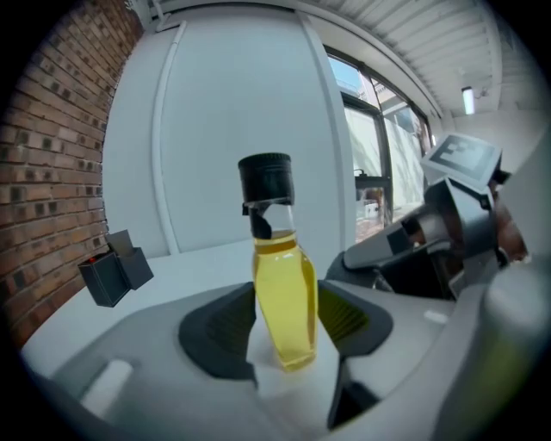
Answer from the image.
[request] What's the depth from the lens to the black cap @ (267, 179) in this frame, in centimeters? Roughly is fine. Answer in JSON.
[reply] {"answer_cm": 8}
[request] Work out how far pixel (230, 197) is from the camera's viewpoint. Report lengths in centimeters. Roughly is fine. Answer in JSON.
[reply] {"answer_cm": 52}
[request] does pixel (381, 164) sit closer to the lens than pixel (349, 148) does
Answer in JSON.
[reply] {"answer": false}
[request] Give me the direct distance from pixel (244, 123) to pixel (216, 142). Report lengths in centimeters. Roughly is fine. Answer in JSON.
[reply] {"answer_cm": 15}
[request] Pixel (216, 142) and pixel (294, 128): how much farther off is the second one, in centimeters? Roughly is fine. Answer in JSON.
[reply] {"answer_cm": 8}
